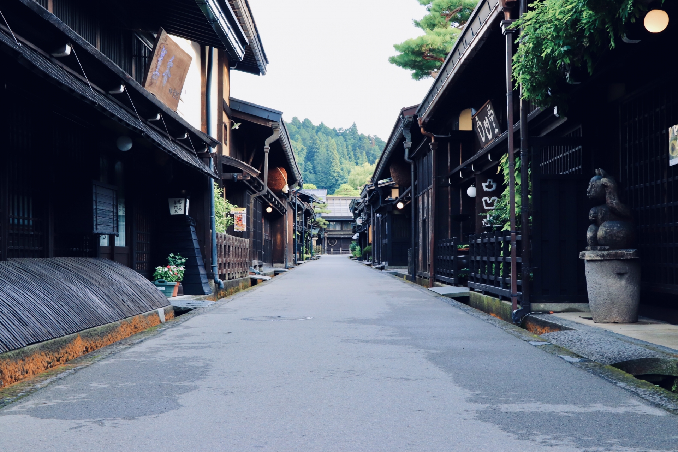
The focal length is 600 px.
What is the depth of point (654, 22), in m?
6.48
